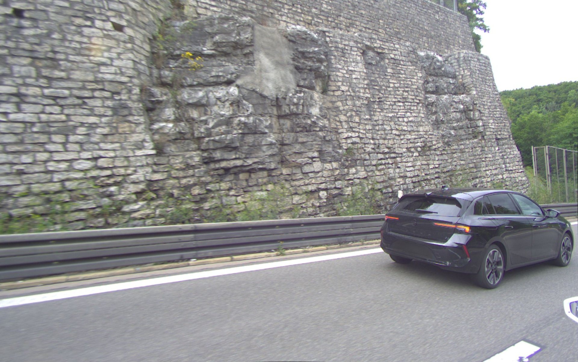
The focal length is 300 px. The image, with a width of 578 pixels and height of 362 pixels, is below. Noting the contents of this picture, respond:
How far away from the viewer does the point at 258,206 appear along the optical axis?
6833 mm

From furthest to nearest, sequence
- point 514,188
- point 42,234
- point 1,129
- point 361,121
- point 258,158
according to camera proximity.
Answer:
point 514,188 > point 361,121 > point 258,158 > point 1,129 > point 42,234

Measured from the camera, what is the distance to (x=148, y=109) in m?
6.75

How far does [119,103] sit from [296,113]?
4505 millimetres

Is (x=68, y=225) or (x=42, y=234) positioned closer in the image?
(x=42, y=234)

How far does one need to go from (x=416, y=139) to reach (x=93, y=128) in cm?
1067

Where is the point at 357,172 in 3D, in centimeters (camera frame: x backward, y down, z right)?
(-958, -33, 214)

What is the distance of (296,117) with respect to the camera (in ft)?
28.2

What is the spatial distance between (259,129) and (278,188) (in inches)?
61.0

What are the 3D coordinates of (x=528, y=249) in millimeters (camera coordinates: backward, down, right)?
(-5038, 1079, 4037)

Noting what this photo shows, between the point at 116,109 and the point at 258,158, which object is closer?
the point at 116,109

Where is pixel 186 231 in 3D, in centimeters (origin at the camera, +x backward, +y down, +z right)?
(-563, 88, -199)

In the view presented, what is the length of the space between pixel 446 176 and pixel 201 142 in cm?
991

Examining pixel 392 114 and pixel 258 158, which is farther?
pixel 392 114

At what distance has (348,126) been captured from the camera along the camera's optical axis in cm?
980

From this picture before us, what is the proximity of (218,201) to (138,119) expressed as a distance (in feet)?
7.96

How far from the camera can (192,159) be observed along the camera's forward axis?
22.6ft

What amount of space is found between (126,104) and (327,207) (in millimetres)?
5662

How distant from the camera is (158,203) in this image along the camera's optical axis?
19.4 feet

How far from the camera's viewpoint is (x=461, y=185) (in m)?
11.0

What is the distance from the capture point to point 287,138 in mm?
8504

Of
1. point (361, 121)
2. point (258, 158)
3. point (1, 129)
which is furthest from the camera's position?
point (361, 121)

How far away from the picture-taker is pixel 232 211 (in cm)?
715
